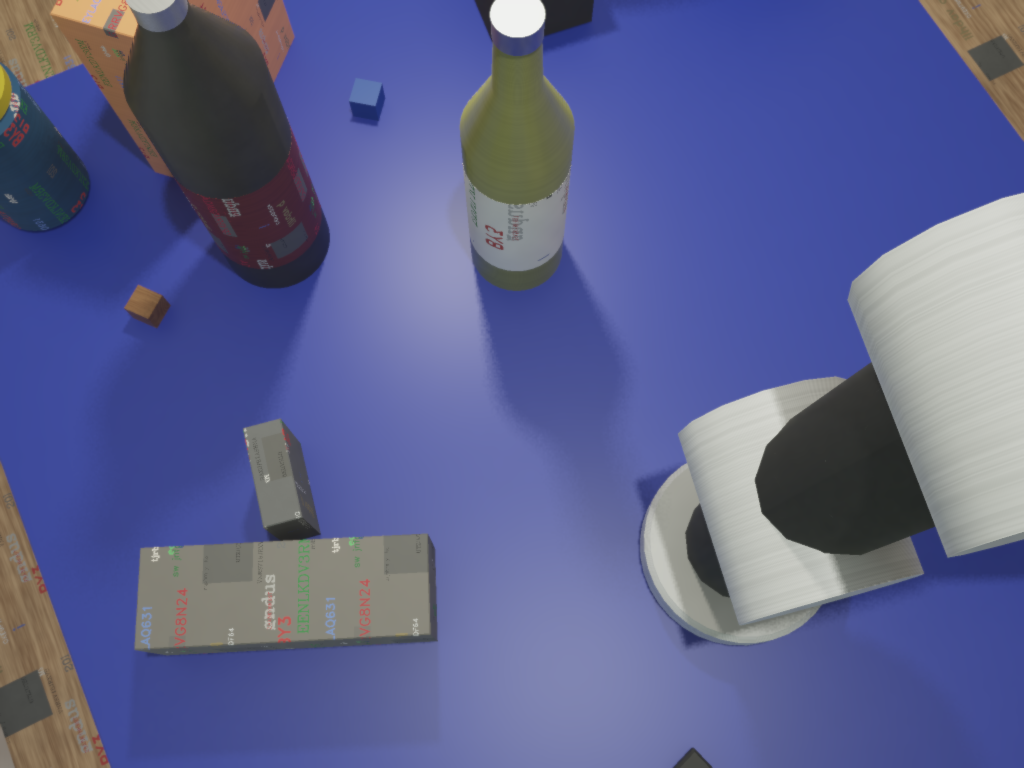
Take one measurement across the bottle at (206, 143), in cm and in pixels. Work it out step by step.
True size ≈ 8.4 cm
Edge pixels: (163, 160), (285, 113)
Apparent size = √((285 − 163)² + (160 − 113)²) = 131 px
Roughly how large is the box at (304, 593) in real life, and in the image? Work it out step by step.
True size ≈ 20.3 cm
Edge pixels: (137, 602), (435, 587)
Apparent size = √((435 − 137)² + (602 − 587)²) = 298 px
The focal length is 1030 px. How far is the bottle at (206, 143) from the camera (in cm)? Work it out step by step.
Depth = focal length × true size ÷ apparent size = 1030 × 8.4 ÷ 131 = 66.0 cm
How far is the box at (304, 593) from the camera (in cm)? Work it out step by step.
Depth = focal length × true size ÷ apparent size = 1030 × 20.3 ÷ 298 = 70.2 cm
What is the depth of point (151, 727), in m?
0.74
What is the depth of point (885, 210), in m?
0.86
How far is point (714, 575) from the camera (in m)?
0.69
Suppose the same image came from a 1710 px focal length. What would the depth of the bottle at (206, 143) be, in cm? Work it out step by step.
Depth = focal length × true size ÷ apparent size = 1710 × 8.4 ÷ 131 = 109.6 cm
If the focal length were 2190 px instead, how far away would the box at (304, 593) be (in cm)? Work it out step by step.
Depth = focal length × true size ÷ apparent size = 2190 × 20.3 ÷ 298 = 149.2 cm
